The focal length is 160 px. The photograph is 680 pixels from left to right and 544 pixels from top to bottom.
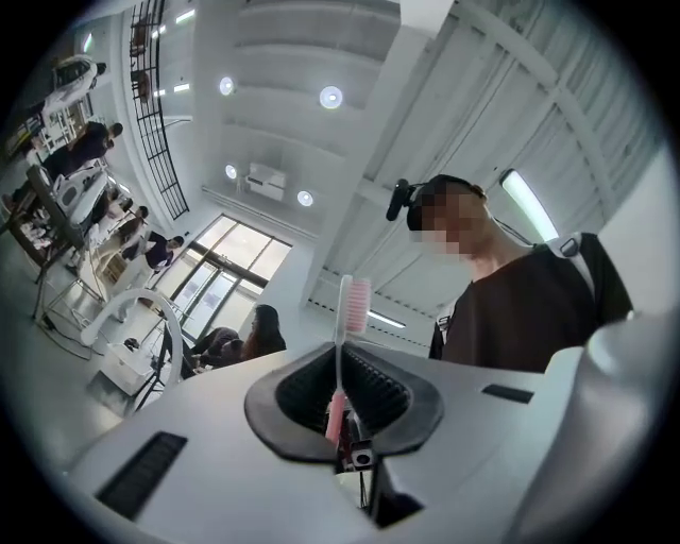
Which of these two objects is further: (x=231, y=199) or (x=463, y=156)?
(x=231, y=199)

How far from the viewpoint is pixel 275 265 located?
5146 mm

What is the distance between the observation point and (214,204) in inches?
213.58

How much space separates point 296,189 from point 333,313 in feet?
14.689

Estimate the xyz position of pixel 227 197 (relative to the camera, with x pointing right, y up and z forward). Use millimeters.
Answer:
(-4183, 2638, 5172)

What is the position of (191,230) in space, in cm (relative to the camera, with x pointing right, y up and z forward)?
(-526.8, 129.9, 455.8)

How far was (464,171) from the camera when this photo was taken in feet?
3.776

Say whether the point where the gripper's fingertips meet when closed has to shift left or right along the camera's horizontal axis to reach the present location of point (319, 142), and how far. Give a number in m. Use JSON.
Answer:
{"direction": "left", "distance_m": 0.540}

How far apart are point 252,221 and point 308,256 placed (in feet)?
8.667

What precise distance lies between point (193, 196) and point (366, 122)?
7.090m

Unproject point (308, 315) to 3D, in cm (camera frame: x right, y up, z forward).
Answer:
(-80.5, -139.2, 436.9)

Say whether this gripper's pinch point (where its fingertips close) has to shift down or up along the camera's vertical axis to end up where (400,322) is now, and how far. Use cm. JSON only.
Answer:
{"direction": "down", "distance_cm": 127.8}

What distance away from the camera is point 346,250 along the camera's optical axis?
2491 millimetres

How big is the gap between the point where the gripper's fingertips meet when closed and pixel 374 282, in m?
2.900

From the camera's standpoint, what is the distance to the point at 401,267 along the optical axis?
242.6cm

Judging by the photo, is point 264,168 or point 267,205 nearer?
point 264,168

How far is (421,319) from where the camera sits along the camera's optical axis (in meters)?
3.189

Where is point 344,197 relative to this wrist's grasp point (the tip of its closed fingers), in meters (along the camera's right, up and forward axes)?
(0.070, 0.760, 1.457)

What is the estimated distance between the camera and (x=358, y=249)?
2.413 m

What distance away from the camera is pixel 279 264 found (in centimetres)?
515.2

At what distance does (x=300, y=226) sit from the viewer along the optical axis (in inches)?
219.41

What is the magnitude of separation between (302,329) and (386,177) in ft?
13.058

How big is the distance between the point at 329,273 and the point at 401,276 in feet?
4.273

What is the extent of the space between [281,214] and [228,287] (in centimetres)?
312.4

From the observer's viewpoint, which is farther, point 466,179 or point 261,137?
point 261,137

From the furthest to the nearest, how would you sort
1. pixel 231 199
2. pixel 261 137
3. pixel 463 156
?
pixel 231 199
pixel 261 137
pixel 463 156

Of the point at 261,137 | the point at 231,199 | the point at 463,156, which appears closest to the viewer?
the point at 463,156
